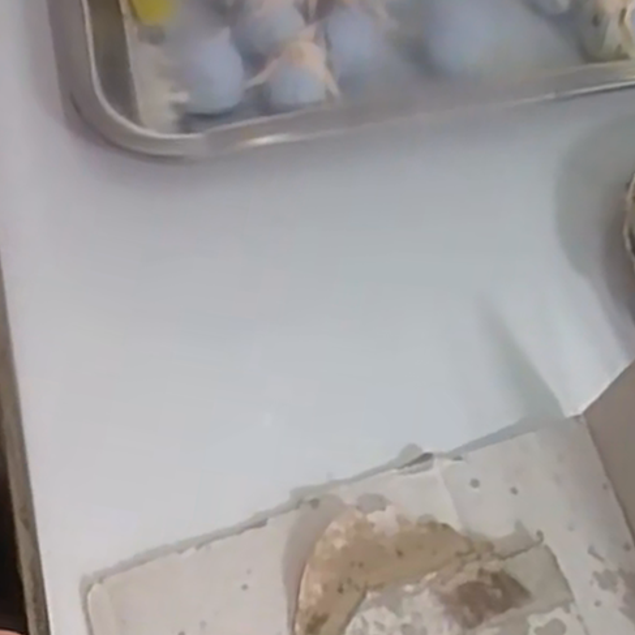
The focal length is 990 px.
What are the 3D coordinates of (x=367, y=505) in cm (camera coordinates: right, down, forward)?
(1.5, 5.9, 30.6)

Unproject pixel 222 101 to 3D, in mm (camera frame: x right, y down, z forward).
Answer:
(-37, -81, 375)

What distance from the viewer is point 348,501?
307mm

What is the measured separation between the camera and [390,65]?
0.39m

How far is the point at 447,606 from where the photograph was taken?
0.29m

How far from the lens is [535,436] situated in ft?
1.05

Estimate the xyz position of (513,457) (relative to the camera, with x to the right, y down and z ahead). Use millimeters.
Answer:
(61, 45, 317)

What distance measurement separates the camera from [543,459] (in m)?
0.32

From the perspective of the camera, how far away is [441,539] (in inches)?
11.84

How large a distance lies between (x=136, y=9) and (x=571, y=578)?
10.97 inches

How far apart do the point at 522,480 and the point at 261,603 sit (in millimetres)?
90

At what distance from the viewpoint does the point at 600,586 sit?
11.73 inches

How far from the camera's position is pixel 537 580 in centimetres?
29.5

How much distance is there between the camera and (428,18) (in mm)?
399
